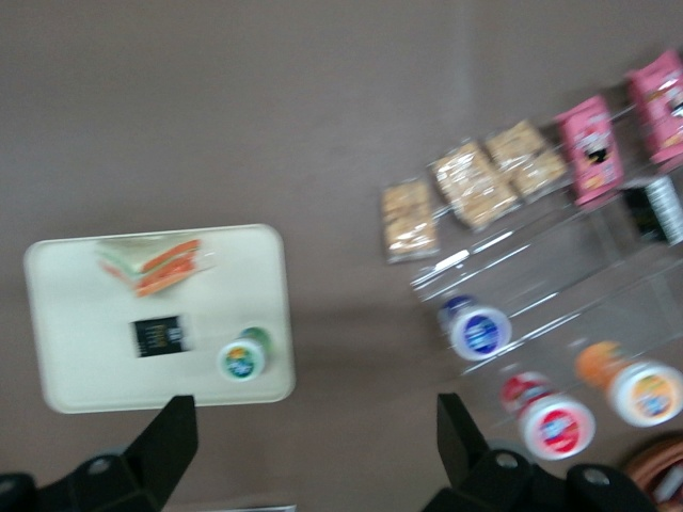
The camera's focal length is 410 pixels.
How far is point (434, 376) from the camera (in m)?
0.611
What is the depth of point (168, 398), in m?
0.626
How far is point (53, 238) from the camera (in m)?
0.609
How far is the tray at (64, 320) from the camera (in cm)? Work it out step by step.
True size: about 39.4 cm
Edges: (34, 331), (288, 311)
Size in the image = sqrt((288 - 34)^2 + (331 - 311)^2) = 255 px
Distance from the camera = focal length * true size / size in the image = 410 * 39.4 / 255 = 63.3 cm
